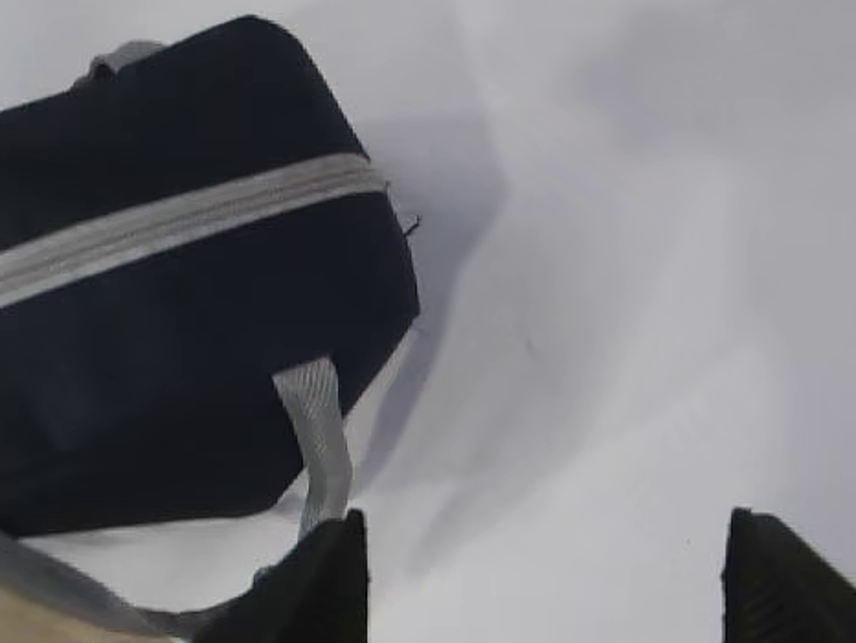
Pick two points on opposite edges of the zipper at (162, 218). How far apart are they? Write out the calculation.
Real size ≈ 1.6 cm
Endpoints: (157, 201), (172, 248)
Apparent size = √((172 − 157)² + (248 − 201)²) = 49 px
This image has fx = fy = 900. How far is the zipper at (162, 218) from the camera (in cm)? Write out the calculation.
Depth = focal length × real size / apparent size = 900 × 1.6 / 49 = 29.4 cm
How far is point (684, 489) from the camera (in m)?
0.455
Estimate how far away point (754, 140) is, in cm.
50.2
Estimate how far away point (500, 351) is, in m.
0.475
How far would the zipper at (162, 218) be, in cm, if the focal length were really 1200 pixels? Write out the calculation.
Depth = focal length × real size / apparent size = 1200 × 1.6 / 49 = 39.2 cm
